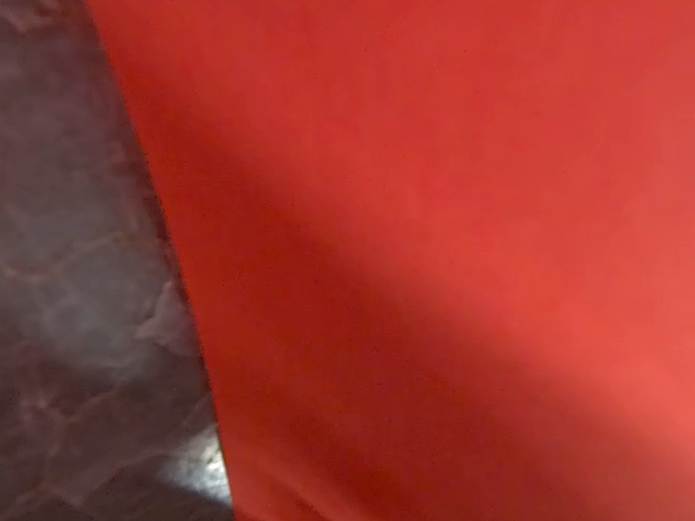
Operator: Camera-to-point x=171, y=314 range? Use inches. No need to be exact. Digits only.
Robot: 3
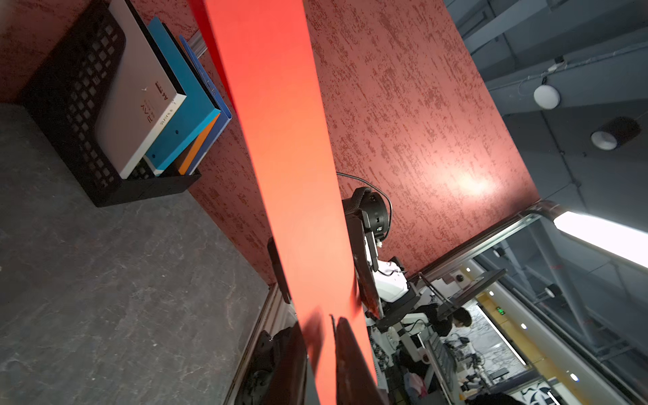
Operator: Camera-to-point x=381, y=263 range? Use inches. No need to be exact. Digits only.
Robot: 18
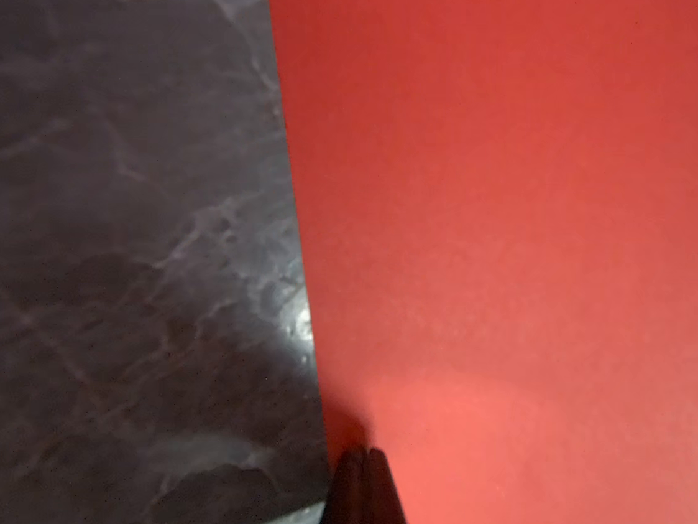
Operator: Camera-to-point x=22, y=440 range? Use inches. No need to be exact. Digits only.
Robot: 3
